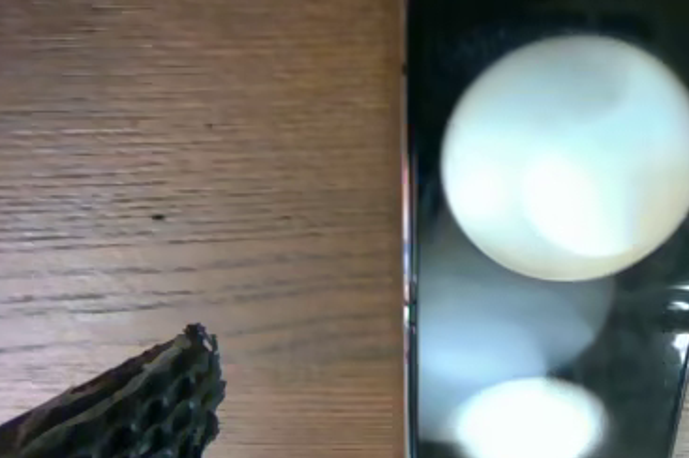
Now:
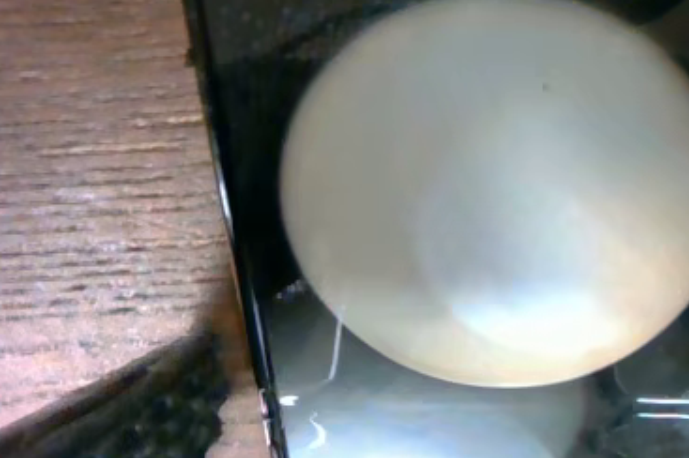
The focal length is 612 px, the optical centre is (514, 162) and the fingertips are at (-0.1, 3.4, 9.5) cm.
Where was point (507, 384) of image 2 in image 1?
[565, 278]
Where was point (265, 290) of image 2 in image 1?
[428, 216]
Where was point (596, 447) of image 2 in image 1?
[618, 325]
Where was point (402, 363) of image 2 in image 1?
[502, 264]
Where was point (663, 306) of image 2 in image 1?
[664, 224]
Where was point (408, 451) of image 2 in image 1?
[499, 325]
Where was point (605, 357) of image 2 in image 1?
[627, 260]
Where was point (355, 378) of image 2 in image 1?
[472, 276]
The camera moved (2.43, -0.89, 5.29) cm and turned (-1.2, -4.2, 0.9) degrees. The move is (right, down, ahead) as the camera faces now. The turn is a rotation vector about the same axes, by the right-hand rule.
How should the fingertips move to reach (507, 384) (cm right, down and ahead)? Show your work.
Same point in image 1: (565, 278)
Lens distortion: small
Corrected for the turn = (565, 278) rotated by (1.2, 4.2, -0.9) degrees = (612, 265)
Disparity in y = 265 - 384 = -119 px
Pixels from centre = 265 - 162 = 103 px
Depth = (focal length · move down - pixels from centre · move ahead) / disparity = (612 · (-0.89) - 103 · 5.29) / (-119) = (-544.68 - 544.87) / (-119) = -1089.55 / (-119) = 9.2 cm
Right of the camera = (x - centre x) · depth / focal length = (507 - 514) · 9.2 / 612 = -0.1 cm
Down from the camera = (y - centre y) · depth / focal length = (384 - 162) · 9.2 / 612 = 3.3 cm
Offset = (right, down, depth) - fingertips = (-0.1, 3.3, 9.2) - (-0.1, 3.4, 9.5) = (0.0, -0.1, -0.3) cm
Between the fingers? yes
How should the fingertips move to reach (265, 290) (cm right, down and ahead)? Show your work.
Same point in image 1: (428, 216)
Lens distortion: small
Corrected for the turn = (428, 216) rotated by (1.2, 4.2, -0.9) degrees = (474, 204)
Disparity in x = 474 - 265 = 209 px
Pixels from centre = 474 - 514 = -40 px
Depth = (focal length · move right - pixels from centre · move ahead) / disparity = (612 · 2.43 - (-40) · 5.29) / 209 = (1487.16 - (-211.6)) / 209 = 1698.76 / 209 = 8.1 cm
Right of the camera = (x - centre x) · depth / focal length = (265 - 514) · 8.1 / 612 = -3.3 cm
Down from the camera = (y - centre y) · depth / focal length = (290 - 162) · 8.1 / 612 = 1.7 cm
Offset = (right, down, depth) - fingertips = (-3.3, 1.7, 8.1) - (-0.1, 3.4, 9.5) = (-3.2, -1.7, -1.4) cm
Between the fingers? no
